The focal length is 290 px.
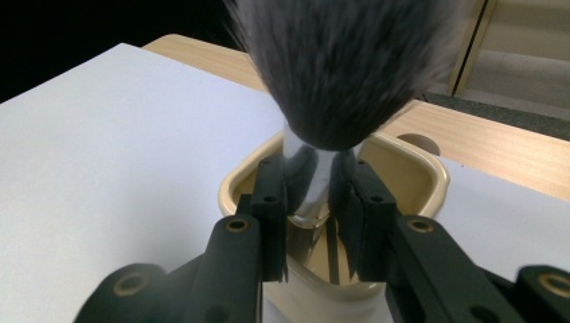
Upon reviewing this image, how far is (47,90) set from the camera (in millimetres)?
452

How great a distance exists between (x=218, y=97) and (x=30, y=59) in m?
0.66

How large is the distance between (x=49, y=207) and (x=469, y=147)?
426mm

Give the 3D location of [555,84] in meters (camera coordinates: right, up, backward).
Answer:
(1.035, 0.292, -1.109)

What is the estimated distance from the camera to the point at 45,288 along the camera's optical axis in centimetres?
22.7

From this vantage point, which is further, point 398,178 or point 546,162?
point 546,162

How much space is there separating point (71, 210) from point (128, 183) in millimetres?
55

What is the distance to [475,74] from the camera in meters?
1.24

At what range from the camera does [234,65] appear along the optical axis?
0.48 metres

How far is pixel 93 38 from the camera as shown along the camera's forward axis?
81.7cm

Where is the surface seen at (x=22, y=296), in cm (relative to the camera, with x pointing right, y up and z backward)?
(-20.3, -10.5, -22.5)

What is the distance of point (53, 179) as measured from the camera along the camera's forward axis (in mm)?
312

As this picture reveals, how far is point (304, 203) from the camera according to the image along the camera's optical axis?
0.303 feet

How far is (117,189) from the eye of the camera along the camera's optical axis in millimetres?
291

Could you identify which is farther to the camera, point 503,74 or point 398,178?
point 503,74

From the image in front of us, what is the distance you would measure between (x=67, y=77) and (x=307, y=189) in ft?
1.82

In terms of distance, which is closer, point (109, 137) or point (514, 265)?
point (514, 265)

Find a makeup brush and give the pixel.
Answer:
(336, 74)

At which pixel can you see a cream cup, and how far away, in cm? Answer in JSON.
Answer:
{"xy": [430, 178], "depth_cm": 12.7}
